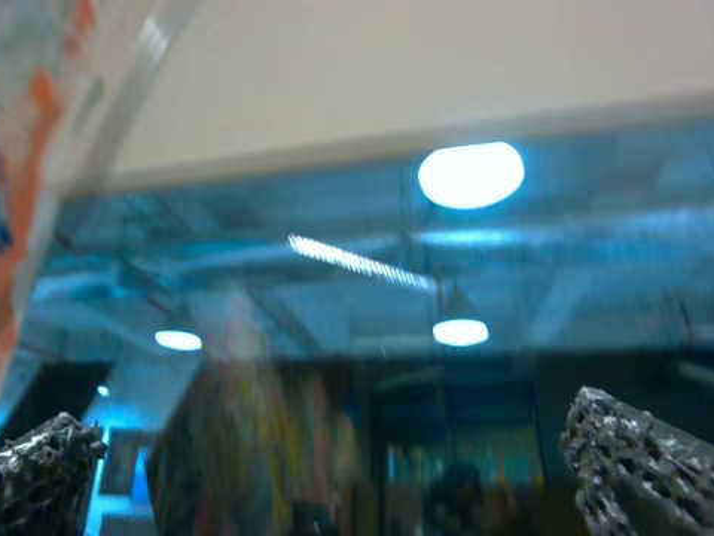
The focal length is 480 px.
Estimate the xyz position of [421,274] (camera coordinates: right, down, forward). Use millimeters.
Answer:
(329, 35, 2566)

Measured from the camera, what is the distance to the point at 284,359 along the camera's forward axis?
2506 millimetres

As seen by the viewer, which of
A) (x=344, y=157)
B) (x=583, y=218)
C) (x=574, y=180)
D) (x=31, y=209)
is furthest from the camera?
(x=583, y=218)

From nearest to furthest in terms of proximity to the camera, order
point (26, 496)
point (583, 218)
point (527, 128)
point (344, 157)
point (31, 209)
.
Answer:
1. point (26, 496)
2. point (527, 128)
3. point (344, 157)
4. point (31, 209)
5. point (583, 218)

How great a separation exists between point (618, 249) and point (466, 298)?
0.751 meters

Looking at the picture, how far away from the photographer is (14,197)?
1.165 meters

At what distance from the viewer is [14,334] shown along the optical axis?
113.6 cm

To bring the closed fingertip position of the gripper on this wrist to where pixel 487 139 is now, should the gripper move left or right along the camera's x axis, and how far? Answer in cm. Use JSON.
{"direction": "right", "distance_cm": 28.1}

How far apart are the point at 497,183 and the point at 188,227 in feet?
5.665

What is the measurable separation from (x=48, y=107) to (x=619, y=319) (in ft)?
8.045

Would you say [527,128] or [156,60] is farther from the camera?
[156,60]

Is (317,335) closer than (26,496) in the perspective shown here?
No

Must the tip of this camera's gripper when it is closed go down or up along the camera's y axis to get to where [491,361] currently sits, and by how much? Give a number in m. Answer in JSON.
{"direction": "down", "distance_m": 0.411}

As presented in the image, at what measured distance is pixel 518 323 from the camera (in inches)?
95.82

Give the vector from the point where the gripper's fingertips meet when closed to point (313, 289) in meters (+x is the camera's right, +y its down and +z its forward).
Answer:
(-0.237, 0.084, 2.561)

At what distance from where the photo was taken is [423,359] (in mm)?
2418

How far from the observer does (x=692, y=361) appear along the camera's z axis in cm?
222.4

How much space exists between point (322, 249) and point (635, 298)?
1558 millimetres

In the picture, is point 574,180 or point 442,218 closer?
point 574,180

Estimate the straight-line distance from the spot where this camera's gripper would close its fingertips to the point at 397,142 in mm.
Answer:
1041

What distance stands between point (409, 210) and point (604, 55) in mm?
1582

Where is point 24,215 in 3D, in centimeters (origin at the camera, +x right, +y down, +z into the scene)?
(-88.2, -14.0, 119.3)

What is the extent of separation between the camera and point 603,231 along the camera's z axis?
247.6 centimetres

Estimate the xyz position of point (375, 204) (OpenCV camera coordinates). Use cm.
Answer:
(9.0, -33.0, 254.5)

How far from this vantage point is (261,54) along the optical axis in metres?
1.259

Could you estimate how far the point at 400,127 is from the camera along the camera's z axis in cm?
107.9

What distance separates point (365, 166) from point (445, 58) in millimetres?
296
